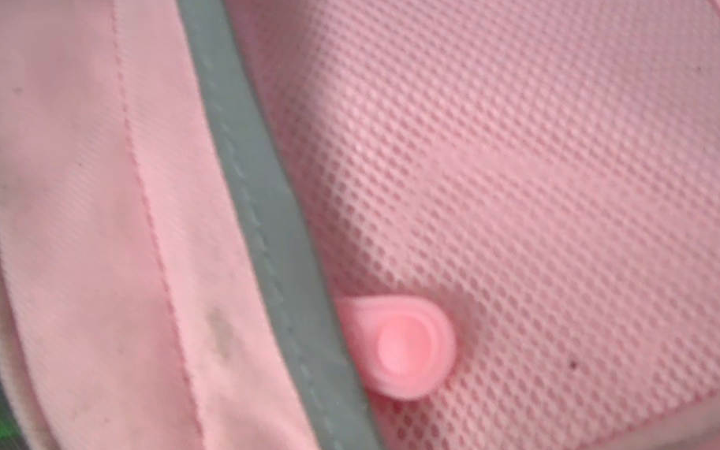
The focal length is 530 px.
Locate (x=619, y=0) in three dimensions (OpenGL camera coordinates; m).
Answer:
(0.045, 0.036, -0.090)

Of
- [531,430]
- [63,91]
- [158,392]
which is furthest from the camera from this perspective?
[63,91]

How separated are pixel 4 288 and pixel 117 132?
34mm

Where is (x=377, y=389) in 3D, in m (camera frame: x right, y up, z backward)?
(0.003, -0.022, -0.074)

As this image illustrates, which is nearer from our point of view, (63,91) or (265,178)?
(265,178)

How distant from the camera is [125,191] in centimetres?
10.9

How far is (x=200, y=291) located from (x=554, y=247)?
0.056m

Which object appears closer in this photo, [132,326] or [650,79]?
[650,79]

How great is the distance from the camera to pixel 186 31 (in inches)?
3.95

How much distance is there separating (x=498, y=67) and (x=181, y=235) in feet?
0.189

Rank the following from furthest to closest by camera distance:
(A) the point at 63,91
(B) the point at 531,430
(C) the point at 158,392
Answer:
(A) the point at 63,91 → (C) the point at 158,392 → (B) the point at 531,430

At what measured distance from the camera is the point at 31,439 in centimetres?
10.3

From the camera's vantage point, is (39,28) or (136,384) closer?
(136,384)

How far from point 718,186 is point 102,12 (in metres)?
0.118

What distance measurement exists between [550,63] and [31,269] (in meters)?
0.099

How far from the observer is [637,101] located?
8.0 centimetres

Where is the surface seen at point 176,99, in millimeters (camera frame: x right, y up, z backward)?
(-29, 19, -102)

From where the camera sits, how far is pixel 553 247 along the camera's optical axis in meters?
0.075

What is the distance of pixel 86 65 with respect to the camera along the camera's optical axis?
0.122m

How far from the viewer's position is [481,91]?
0.085 metres

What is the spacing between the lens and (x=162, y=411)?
0.094 meters

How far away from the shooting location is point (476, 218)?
0.260ft

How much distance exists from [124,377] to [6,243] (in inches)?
1.39
